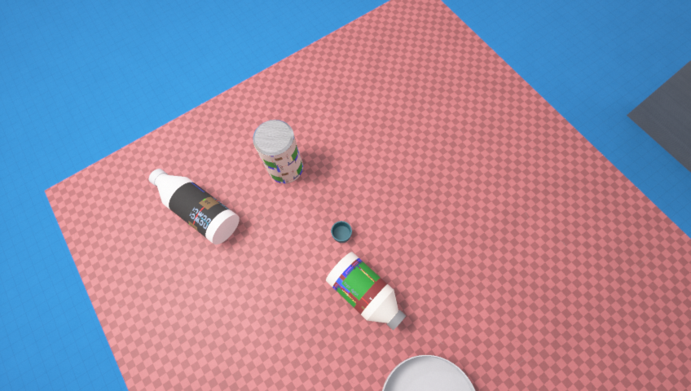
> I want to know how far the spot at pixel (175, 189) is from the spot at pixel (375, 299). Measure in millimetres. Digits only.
378
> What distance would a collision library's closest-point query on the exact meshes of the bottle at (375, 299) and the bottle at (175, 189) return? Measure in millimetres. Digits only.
190
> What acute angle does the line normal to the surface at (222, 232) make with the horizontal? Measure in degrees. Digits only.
0
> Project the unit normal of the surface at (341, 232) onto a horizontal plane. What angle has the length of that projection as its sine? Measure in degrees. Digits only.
0
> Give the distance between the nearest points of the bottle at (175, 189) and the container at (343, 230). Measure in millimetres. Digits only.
162
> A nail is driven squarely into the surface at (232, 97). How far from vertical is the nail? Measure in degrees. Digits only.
0
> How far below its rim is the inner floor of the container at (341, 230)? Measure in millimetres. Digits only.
18
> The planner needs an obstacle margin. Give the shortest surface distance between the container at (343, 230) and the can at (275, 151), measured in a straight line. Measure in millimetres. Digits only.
116
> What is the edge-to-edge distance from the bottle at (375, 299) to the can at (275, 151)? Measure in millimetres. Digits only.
177
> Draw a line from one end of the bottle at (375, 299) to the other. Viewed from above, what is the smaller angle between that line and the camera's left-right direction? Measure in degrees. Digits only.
43
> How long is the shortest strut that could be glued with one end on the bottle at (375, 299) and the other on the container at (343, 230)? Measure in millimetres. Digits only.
27
